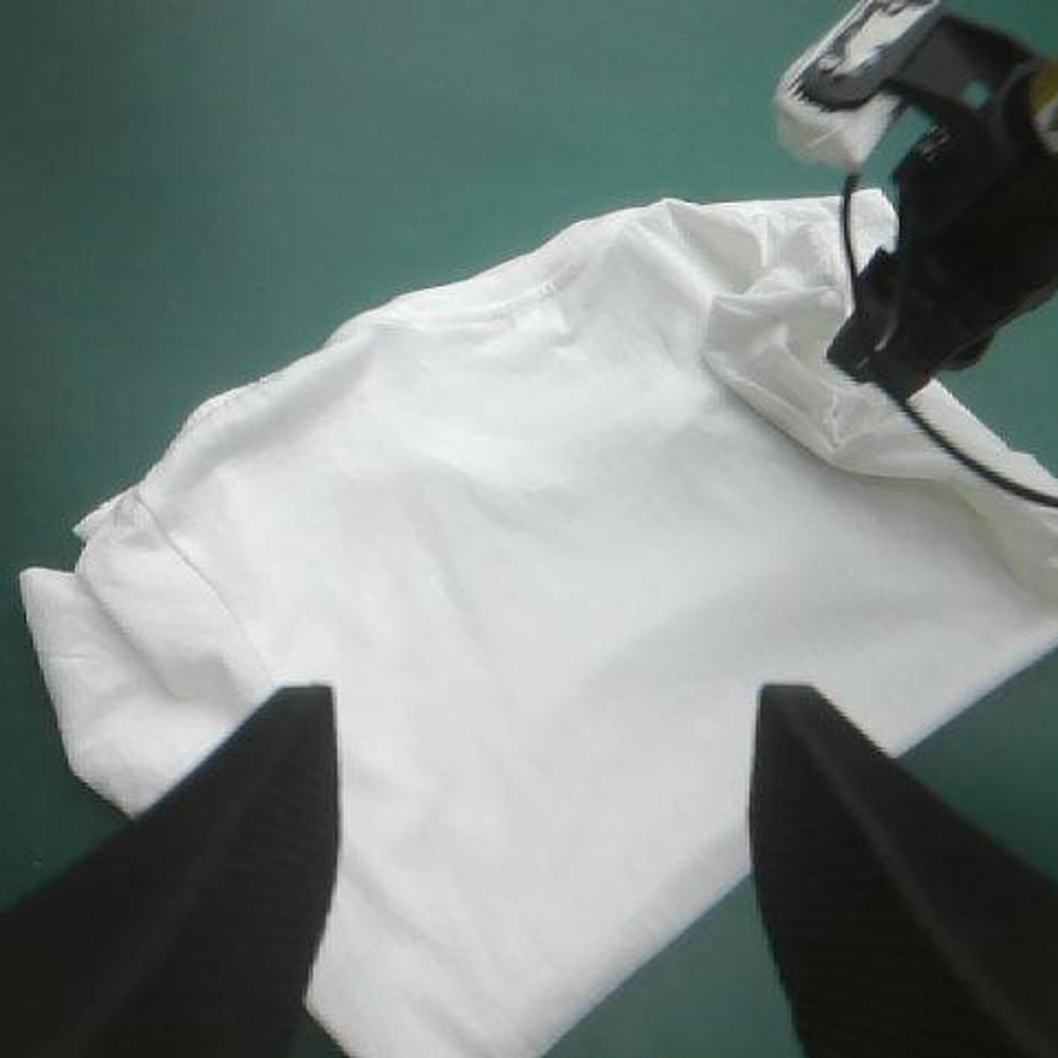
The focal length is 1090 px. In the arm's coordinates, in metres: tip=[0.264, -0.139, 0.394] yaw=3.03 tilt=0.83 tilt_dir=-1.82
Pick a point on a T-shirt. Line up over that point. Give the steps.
T-shirt: pixel (576, 497)
Going straight down, the gripper lands at: (428, 939)
Error right in the image ≈ 0.061 m
Error up in the image ≈ 0.182 m
Image right, in the arm's axes = (cos(yaw), sin(yaw)) = (cos(3.03), sin(3.03)) = (-0.994, 0.111)
Image up, in the arm's axes = (-sin(yaw), cos(yaw)) = (-0.111, -0.994)
Move = error right · image right + error up · image up = 0.061 · (-0.994, 0.111) + 0.182 · (-0.111, -0.994) = (-0.081, -0.174) m
Target = tip + move = (0.264, -0.139) + (-0.081, -0.174) = (0.183, -0.313) m
Length of the move = √((-0.081)² + (-0.174)²) = 0.192 m
Lined up before the move (within 0.02 m)? 0.192 ≥ 0.02, so no
